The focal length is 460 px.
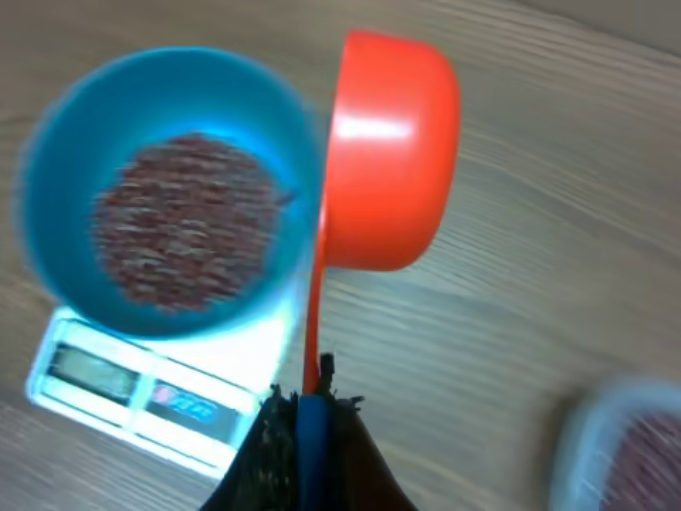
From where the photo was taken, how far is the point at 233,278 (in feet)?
0.951

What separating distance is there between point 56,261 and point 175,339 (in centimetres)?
8.6

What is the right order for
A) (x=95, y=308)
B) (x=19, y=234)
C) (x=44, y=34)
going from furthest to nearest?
(x=44, y=34)
(x=19, y=234)
(x=95, y=308)

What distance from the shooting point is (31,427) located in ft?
1.027

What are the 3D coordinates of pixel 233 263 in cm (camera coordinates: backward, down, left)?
(-29.1, 0.5, 6.8)

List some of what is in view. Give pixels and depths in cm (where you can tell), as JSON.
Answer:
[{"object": "clear tub", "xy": [667, 447]}, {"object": "orange-red scoop", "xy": [390, 149], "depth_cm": 11.5}]

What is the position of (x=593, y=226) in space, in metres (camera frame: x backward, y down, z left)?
(-0.353, -0.022, -0.191)

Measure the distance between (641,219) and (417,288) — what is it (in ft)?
0.593

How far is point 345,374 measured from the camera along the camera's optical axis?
1.069ft

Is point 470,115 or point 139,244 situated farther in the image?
point 470,115

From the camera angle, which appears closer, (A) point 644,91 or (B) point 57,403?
(B) point 57,403

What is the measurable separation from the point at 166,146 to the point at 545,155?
284 millimetres

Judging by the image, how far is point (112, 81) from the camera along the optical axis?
259 millimetres

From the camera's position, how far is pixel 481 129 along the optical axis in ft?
1.206

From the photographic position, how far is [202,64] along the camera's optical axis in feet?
0.870

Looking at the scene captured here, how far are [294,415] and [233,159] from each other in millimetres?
254

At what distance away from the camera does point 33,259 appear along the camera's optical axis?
0.769ft

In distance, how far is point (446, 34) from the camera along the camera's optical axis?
0.385 meters
